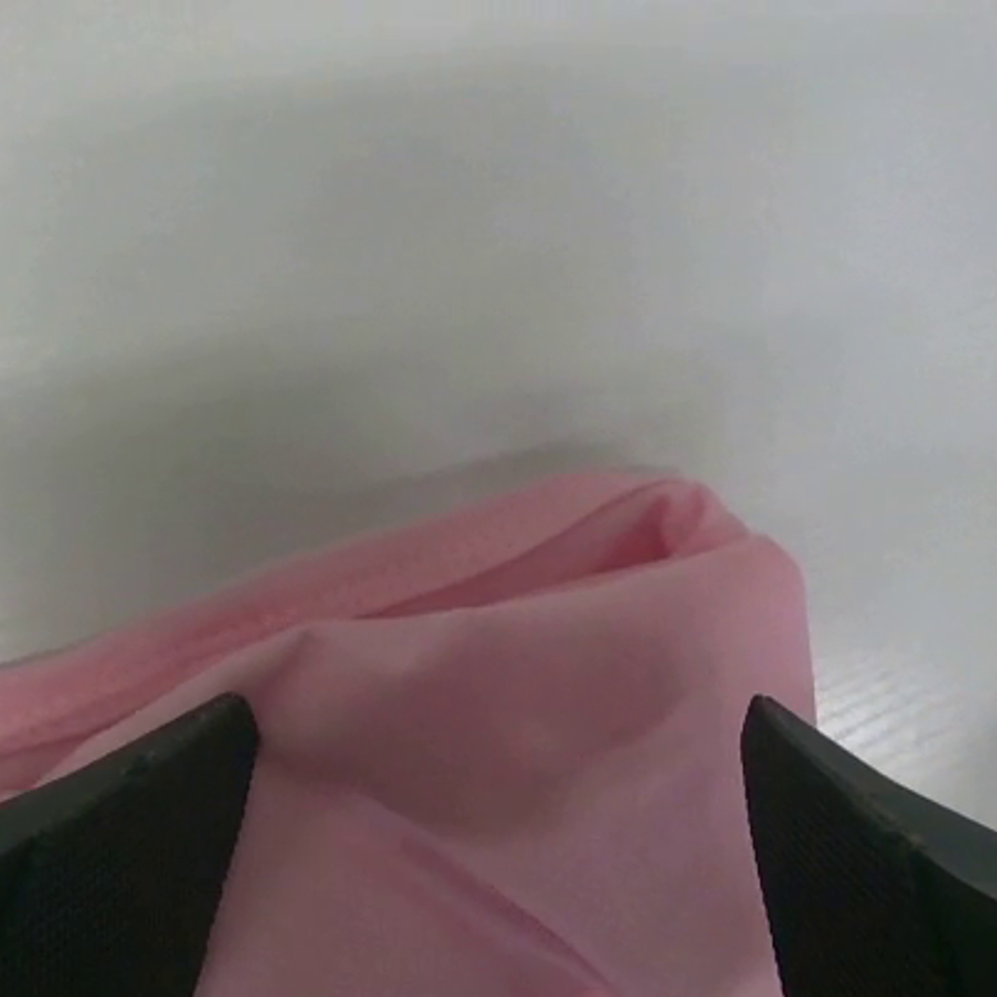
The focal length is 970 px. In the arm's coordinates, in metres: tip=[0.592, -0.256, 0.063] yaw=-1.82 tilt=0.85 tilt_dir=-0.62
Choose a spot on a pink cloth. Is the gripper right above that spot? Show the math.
Pink cloth: at (489, 963)
Where the gripper would land: (472, 698)
Error right in the picture ≈ 0.002 m
Error up in the picture ≈ -0.044 m
Picture right, in the arm's axes = (cos(yaw), sin(yaw)) = (cos(-1.82), sin(-1.82)) = (-0.247, -0.969)
Picture up, in the arm's axes = (-sin(yaw), cos(yaw)) = (0.969, -0.247)
Move = error right · picture right + error up · picture up = 0.002 · (-0.247, -0.969) + (-0.044) · (0.969, -0.247) = (-0.043, 0.009) m
Target = tip + move = (0.592, -0.256) + (-0.043, 0.009) = (0.549, -0.247) m
Distance to move = √((-0.043)² + 0.009²) = 0.044 m
Lined up (within 0.02 m)? 0.044 ≥ 0.02, so no
